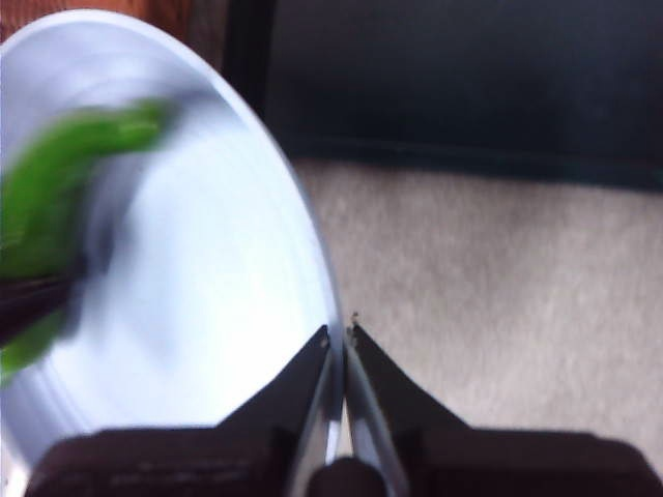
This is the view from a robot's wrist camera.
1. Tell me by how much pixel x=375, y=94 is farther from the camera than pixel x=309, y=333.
0.087 m
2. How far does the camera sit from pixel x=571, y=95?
0.194 m
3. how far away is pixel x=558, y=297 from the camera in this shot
0.202 m
